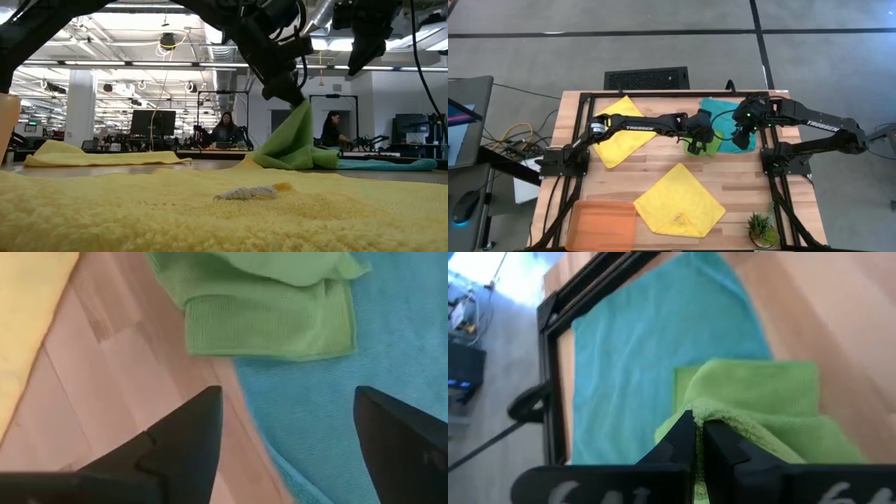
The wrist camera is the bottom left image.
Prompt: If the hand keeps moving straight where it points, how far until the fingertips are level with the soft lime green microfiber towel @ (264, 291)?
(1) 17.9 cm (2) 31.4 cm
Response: 1

